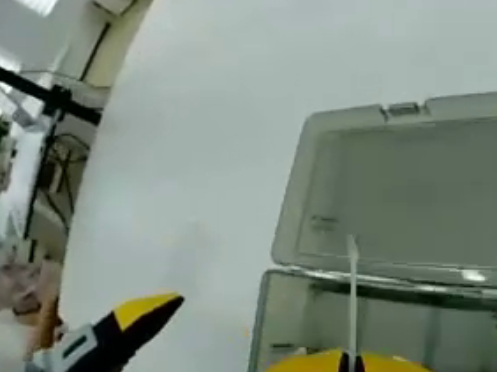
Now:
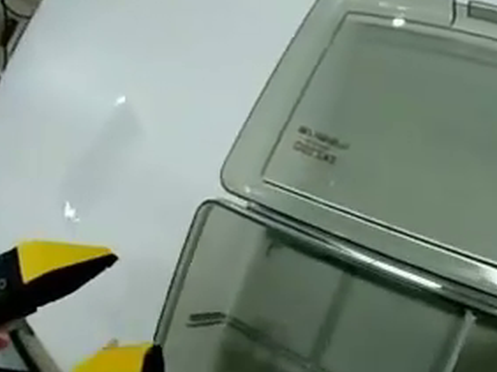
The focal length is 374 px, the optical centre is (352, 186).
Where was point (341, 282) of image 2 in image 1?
[361, 304]
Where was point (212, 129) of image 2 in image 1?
[261, 228]
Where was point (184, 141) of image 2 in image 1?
[244, 241]
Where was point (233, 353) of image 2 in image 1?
hidden
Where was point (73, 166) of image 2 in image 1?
[162, 276]
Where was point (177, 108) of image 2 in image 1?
[233, 219]
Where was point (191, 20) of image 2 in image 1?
[224, 153]
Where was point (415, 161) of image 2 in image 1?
[379, 217]
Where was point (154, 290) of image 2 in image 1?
[245, 344]
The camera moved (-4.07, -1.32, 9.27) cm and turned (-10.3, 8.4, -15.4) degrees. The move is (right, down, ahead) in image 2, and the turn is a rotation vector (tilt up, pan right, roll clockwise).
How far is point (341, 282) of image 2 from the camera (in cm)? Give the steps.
Same point in image 1: (361, 304)
Lens distortion: small
Without the rotation = (361, 304) rotated by (10.3, -8.4, 15.4) degrees = (285, 226)
Shift in x = 285 - 341 = -56 px
Pixels from centre = 285 - 352 = -67 px
Depth = (focal length * move right - pixels from centre * move ahead) / shift = (374 * (-4.07) - (-67) * 9.27) / (-56) = (-1522.18 - (-621.09)) / (-56) = -901.09 / (-56) = 16.1 cm
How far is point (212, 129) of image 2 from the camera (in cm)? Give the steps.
Same point in image 1: (261, 228)
Lens distortion: too large to triangulate
Depth ~ 20.6 cm
